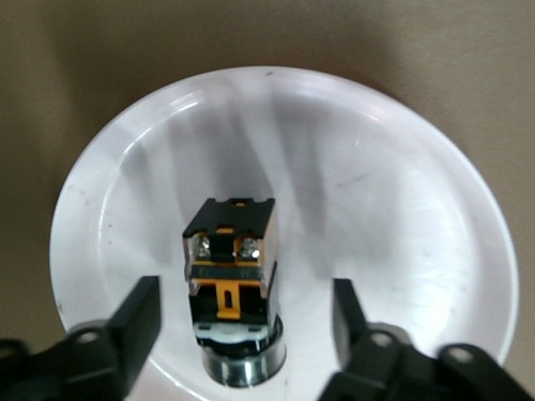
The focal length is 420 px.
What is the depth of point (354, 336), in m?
0.118
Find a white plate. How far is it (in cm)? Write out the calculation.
Pixel: (384, 209)
Edge pixels: (51, 234), (508, 234)
Span in pixels = 508 - 51 = 457 px
Physical span ≈ 17.6 cm
Distance = focal length * physical span / span in pixels = 420 * 17.6 / 457 = 16.2 cm
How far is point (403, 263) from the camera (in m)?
0.171
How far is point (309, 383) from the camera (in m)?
0.194
